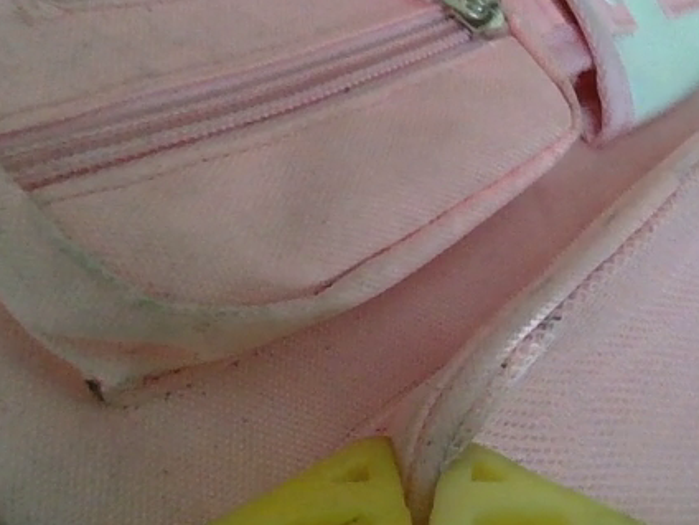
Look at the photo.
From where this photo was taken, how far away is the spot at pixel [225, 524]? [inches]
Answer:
2.9 in or so.
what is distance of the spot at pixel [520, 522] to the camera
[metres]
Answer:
It's about 0.072 m away.
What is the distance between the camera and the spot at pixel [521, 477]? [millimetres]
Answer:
78 mm from the camera.
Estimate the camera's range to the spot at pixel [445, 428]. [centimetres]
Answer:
7.7 cm or so.
